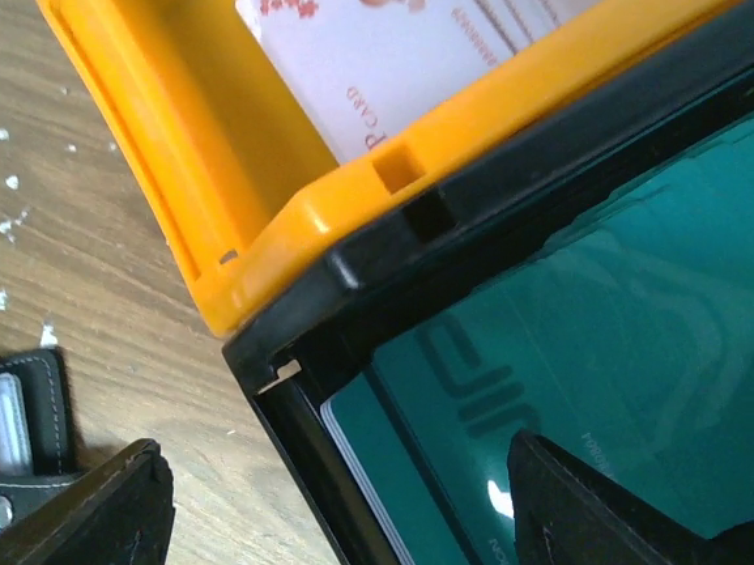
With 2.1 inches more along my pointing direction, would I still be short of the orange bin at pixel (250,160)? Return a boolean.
True
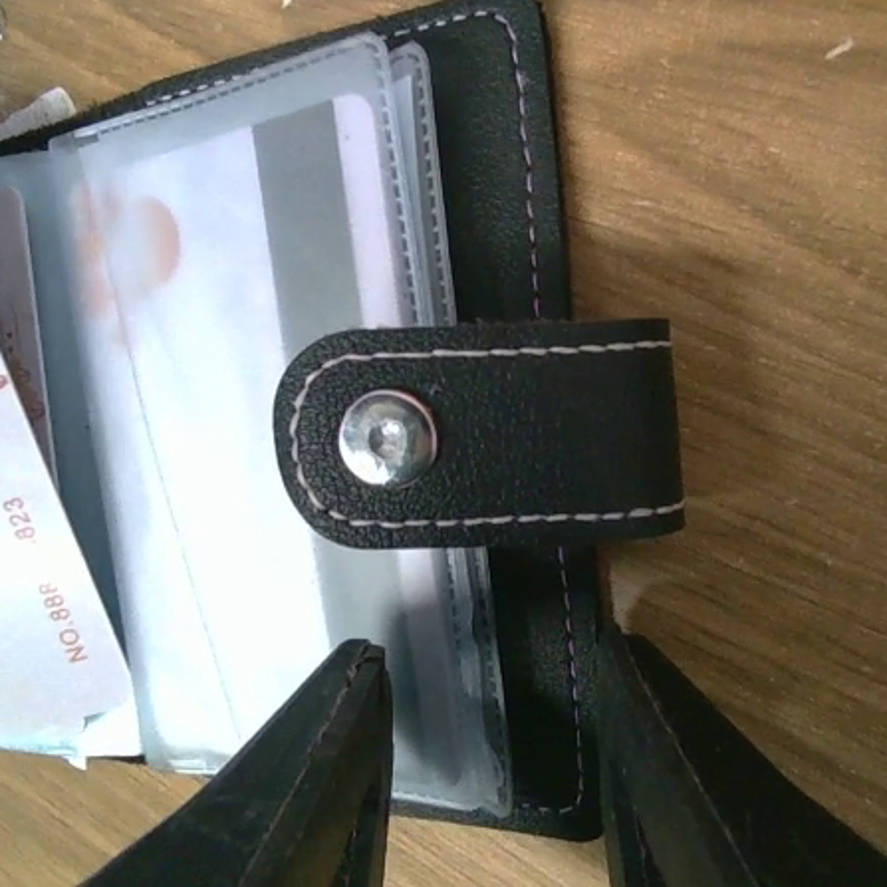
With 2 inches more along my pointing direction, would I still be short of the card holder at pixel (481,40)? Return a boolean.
False
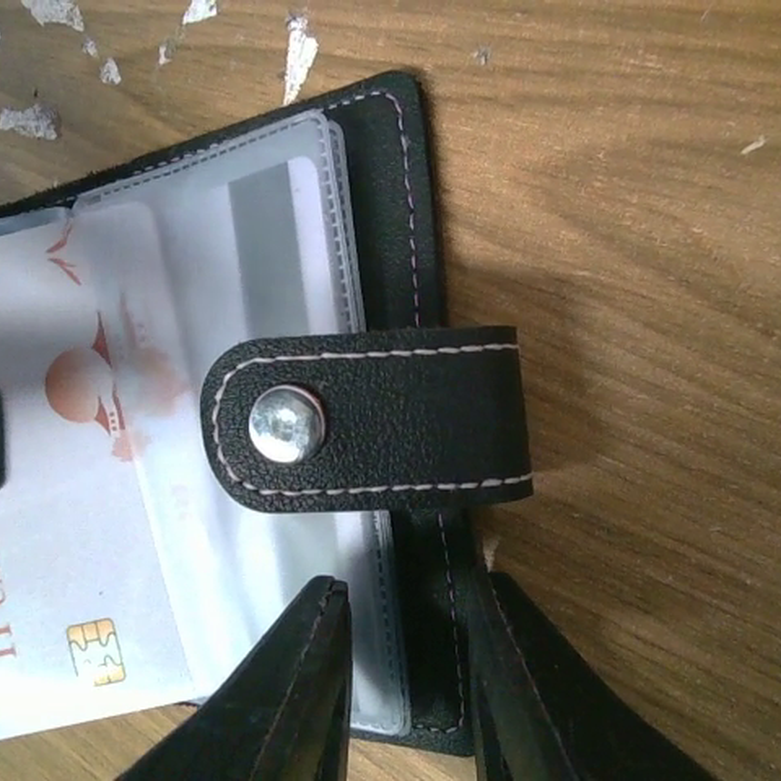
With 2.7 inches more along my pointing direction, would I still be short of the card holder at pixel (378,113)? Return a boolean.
False
